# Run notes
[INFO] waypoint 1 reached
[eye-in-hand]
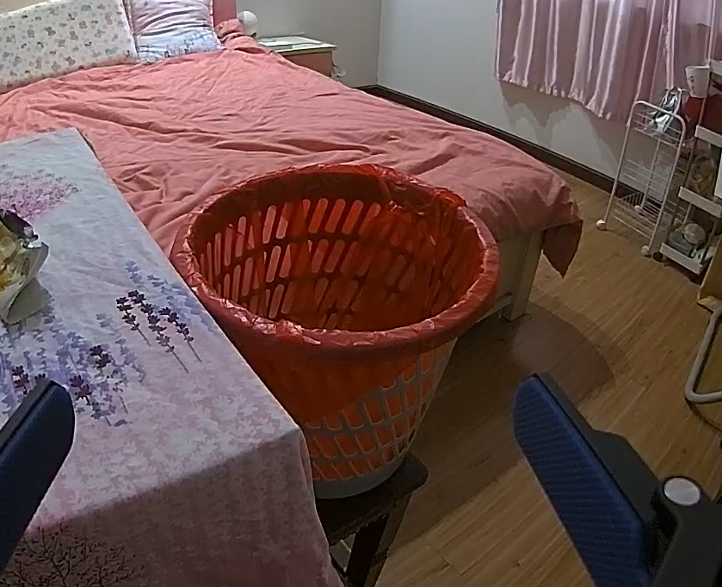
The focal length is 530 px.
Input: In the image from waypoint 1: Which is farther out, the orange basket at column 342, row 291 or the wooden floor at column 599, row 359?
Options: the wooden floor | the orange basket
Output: the wooden floor
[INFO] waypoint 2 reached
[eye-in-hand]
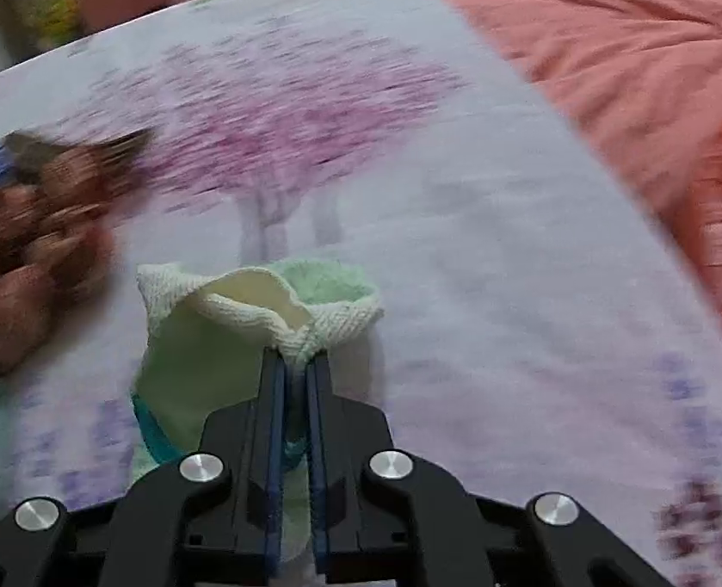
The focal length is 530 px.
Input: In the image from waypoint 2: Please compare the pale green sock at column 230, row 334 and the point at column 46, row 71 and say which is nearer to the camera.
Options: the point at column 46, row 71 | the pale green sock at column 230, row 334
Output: the pale green sock at column 230, row 334
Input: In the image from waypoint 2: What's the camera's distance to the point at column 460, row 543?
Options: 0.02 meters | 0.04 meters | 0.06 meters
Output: 0.06 meters
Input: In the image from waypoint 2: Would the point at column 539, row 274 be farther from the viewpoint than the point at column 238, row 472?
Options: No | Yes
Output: Yes
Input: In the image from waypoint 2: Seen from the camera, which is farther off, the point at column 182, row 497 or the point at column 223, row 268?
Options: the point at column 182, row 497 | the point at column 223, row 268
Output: the point at column 223, row 268
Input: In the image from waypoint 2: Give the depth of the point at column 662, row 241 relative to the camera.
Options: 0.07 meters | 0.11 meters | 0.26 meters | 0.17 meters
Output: 0.17 meters
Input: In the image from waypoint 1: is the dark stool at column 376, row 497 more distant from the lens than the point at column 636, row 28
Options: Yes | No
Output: No
